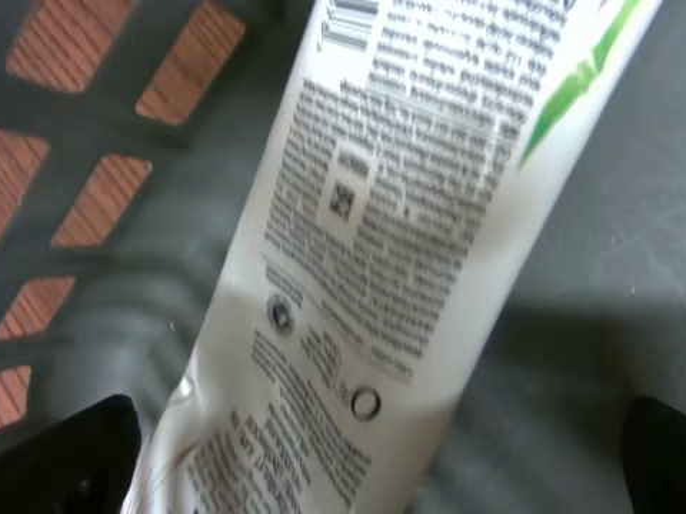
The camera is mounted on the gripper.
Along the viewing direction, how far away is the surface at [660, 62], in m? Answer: 0.090 m
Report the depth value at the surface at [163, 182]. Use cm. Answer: 11.8 cm
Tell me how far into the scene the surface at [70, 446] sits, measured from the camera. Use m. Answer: 0.079 m
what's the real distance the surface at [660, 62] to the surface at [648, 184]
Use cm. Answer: 2.5 cm
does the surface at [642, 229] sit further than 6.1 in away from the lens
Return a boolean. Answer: False
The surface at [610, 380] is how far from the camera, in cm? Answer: 9.8 cm
